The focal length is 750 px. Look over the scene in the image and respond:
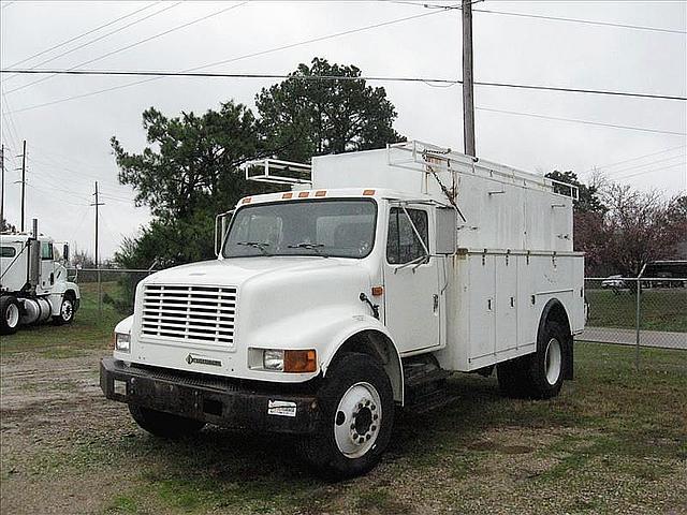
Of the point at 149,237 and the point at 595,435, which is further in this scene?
the point at 149,237

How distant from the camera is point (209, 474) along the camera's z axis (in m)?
5.73

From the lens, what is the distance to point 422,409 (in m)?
6.67

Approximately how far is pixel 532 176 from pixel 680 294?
9.02 metres

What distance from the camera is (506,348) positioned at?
805 cm

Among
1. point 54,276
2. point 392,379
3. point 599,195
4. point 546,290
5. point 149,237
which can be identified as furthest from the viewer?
point 599,195

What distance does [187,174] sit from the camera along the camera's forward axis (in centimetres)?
1792

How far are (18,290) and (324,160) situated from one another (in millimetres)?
4408

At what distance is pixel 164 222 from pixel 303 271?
11.9 meters

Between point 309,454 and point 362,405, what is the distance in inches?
23.6

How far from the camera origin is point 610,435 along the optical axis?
24.3ft

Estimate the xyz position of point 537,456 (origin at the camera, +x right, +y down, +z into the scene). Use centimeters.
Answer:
(170, 175, 656)

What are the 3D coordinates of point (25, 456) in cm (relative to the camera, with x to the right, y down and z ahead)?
(-142, 89, 333)

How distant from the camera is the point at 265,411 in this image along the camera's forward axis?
16.9ft

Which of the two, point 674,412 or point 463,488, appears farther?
point 674,412

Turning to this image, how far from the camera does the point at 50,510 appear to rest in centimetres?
370

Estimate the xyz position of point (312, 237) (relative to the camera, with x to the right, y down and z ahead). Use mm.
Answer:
(-274, -178, 6672)

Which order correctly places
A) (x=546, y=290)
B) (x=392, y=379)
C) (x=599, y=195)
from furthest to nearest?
(x=599, y=195) → (x=546, y=290) → (x=392, y=379)

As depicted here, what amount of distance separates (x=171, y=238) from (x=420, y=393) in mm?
10490

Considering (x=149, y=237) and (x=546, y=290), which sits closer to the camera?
(x=546, y=290)

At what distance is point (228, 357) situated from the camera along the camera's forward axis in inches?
208

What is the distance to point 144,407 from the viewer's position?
5707mm

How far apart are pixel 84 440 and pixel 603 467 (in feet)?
14.0
